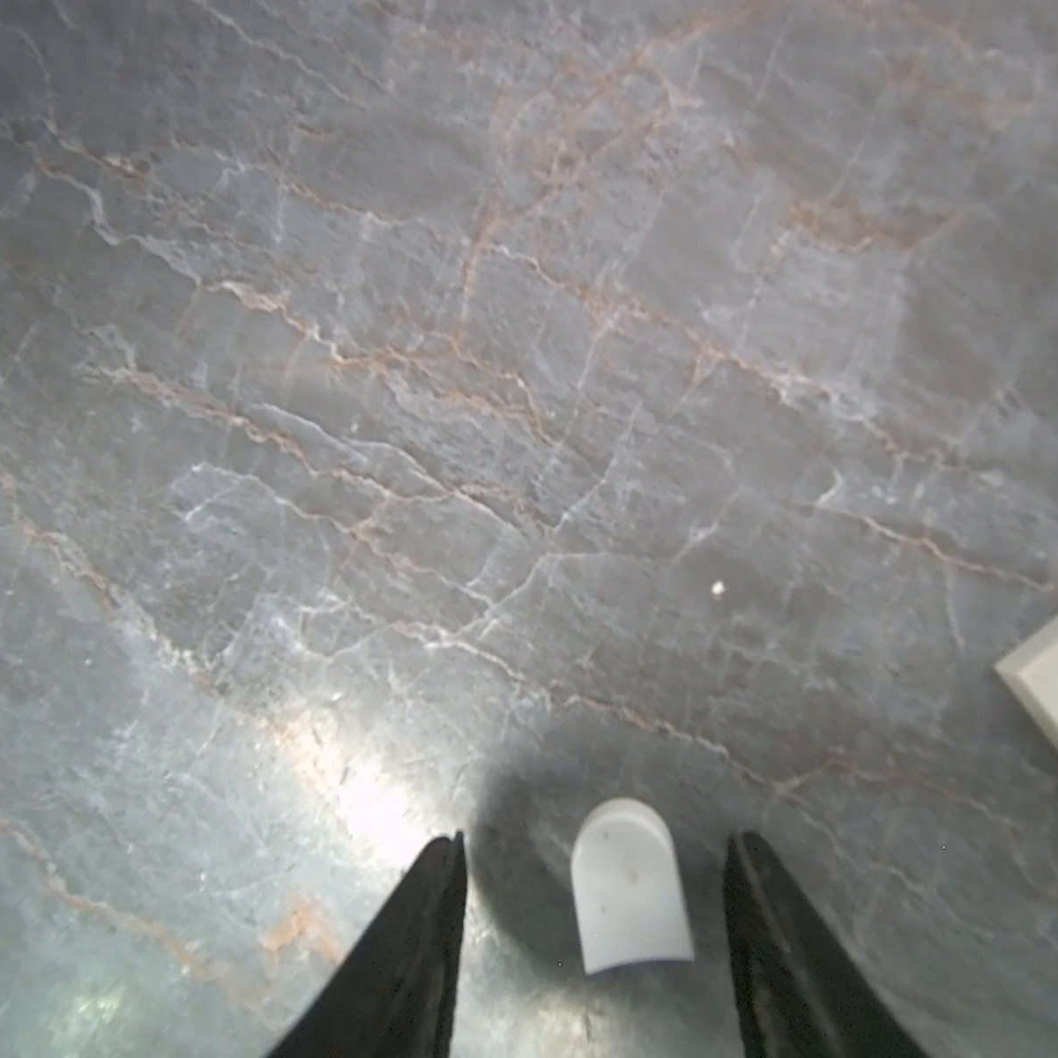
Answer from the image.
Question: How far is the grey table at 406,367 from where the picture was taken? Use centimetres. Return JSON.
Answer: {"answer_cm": 10.8}

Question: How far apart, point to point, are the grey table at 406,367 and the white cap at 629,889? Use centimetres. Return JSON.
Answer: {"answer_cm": 9.1}

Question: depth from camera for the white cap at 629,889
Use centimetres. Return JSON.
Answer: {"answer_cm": 9.3}

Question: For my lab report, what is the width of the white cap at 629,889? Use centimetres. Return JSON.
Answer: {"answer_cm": 1.7}

